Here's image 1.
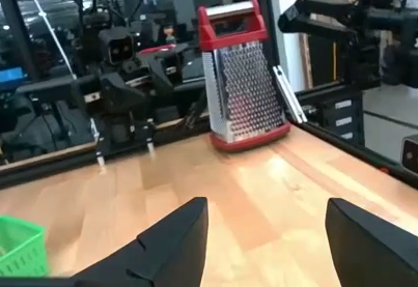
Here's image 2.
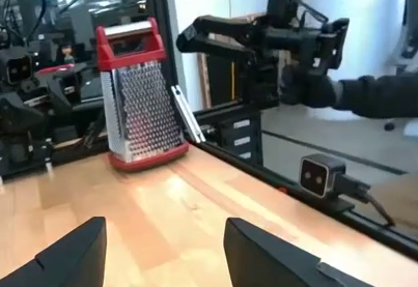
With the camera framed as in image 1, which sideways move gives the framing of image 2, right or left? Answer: Right.
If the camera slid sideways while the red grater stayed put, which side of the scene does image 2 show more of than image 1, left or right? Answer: Right.
